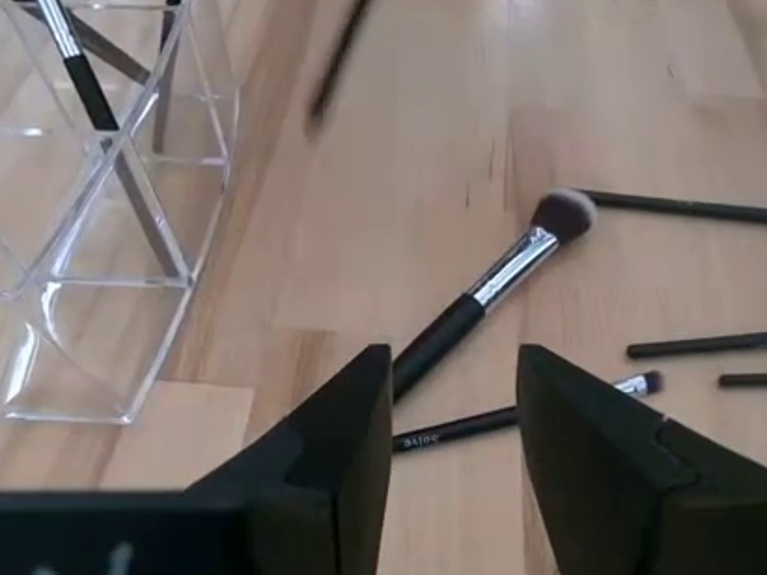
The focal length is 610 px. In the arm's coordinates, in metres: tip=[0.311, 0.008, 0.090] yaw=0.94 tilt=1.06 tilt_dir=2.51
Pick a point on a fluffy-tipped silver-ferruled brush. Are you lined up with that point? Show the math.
Fluffy-tipped silver-ferruled brush: at (495, 284)
Spot straight below the gripper: (436, 540)
Error right in the image ≈ 0.025 m
Error up in the image ≈ 0.088 m
Image right, in the arm's axes = (cos(yaw), sin(yaw)) = (cos(0.94), sin(0.94)) = (0.590, 0.808)
Image up, in the arm's axes = (-sin(yaw), cos(yaw)) = (-0.808, 0.590)
Move = error right × image right + error up × image up = 0.025 × (0.590, 0.808) + 0.088 × (-0.808, 0.590) = (-0.056, 0.072) m
New position = tip + move = (0.311, 0.008) + (-0.056, 0.072) = (0.255, 0.080) m
Distance to move = √((-0.056)² + 0.072²) = 0.091 m
Lined up (within 0.02 m)? 0.091 ≥ 0.02, so no
